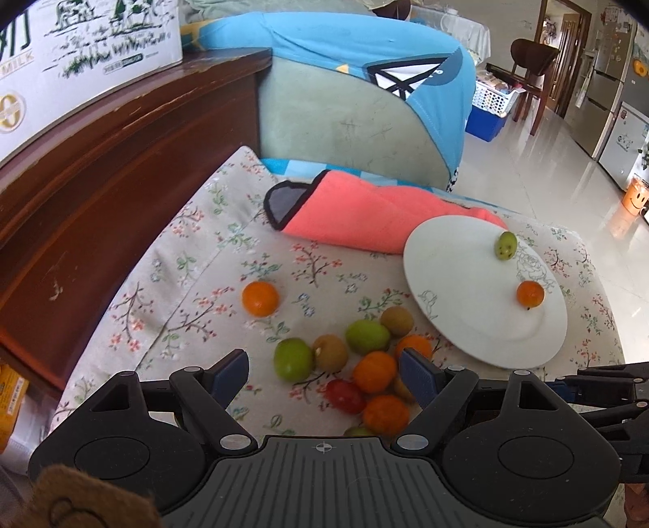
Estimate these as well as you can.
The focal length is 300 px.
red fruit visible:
Yes.
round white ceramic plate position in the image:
column 457, row 284
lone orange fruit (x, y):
column 260, row 299
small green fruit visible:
Yes.
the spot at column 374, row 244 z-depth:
32 centimetres.
